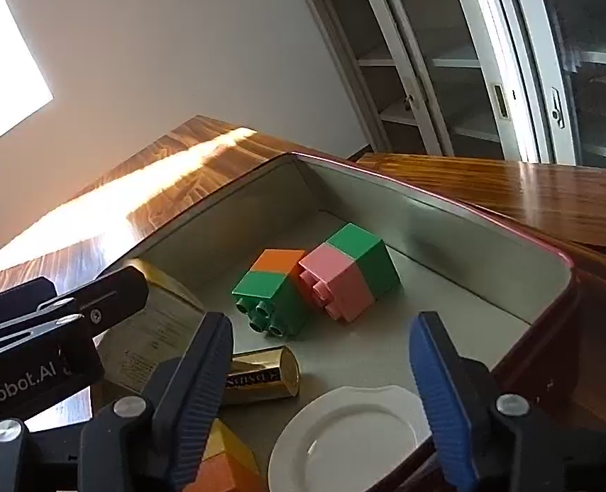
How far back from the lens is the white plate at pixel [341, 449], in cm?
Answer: 15 centimetres
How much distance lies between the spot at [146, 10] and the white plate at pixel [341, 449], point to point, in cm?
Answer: 144 centimetres
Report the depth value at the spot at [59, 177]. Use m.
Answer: 1.27 metres
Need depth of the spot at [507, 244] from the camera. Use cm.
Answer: 15 centimetres
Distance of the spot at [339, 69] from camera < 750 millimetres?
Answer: no
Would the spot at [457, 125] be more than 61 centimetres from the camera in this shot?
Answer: yes
